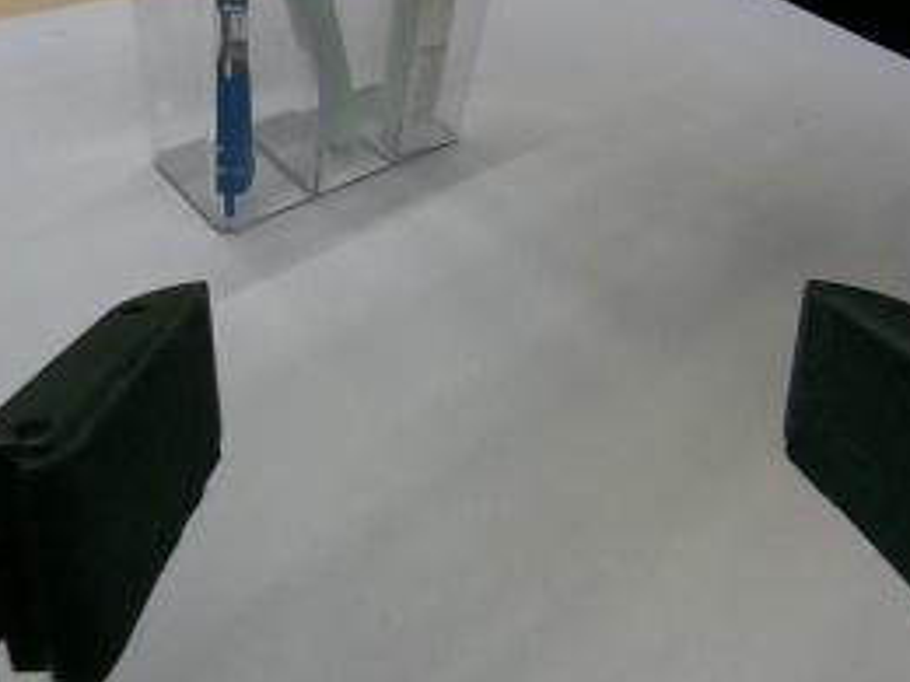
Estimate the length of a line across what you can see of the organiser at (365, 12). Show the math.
Actual span ≈ 13.1 cm
Opposite edges: (142, 69), (480, 32)
Apparent span = √((480 - 142)² + (69 - 32)²) = 340 px
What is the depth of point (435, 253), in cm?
29.6
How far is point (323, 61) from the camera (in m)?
0.263
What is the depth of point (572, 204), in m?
0.332
